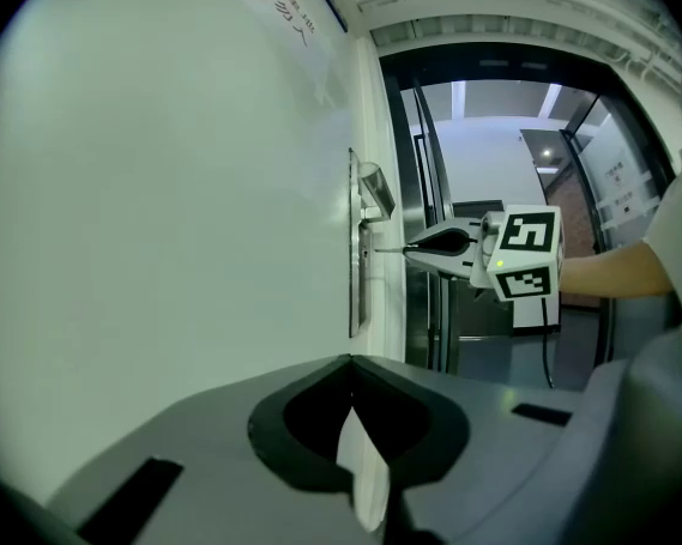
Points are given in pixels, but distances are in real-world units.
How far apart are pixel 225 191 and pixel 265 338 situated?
0.361ft

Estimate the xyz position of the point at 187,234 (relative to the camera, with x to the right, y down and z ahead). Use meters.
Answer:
(-0.085, -0.020, 0.083)

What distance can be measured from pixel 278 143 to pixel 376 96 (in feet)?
1.683

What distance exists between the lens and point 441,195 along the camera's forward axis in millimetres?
604

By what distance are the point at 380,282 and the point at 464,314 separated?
3.116 m

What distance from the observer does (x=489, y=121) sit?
2.306 m

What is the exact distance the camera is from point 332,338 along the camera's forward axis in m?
0.223

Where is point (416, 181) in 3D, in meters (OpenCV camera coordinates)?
(0.289, -0.351, 0.614)

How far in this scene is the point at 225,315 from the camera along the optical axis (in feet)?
0.341

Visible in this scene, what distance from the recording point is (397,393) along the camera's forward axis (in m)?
0.068

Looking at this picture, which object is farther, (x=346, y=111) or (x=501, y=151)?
(x=501, y=151)

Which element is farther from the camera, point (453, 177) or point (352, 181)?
point (453, 177)

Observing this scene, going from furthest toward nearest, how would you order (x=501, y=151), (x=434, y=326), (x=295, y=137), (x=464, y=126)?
(x=464, y=126)
(x=501, y=151)
(x=434, y=326)
(x=295, y=137)

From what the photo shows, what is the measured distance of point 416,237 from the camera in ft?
0.814

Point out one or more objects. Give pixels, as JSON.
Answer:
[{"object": "thin key blade", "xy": [390, 250]}]

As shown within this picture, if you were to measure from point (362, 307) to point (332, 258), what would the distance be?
0.114m

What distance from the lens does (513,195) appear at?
226.0cm

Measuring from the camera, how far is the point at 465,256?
19.4 cm
